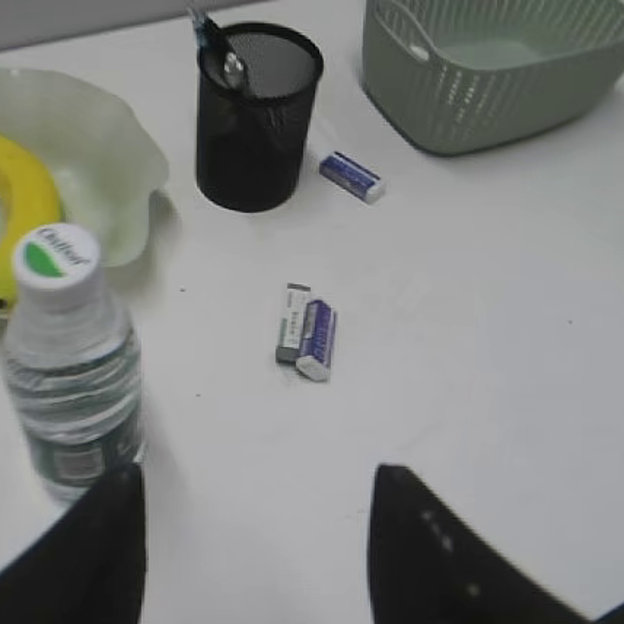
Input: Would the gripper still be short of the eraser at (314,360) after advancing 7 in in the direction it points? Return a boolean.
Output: True
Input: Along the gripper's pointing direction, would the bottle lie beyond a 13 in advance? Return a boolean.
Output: False
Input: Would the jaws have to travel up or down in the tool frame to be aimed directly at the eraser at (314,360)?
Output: Down.
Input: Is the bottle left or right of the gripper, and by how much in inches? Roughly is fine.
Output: 3 in to the left.
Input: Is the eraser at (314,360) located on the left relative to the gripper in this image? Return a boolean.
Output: False
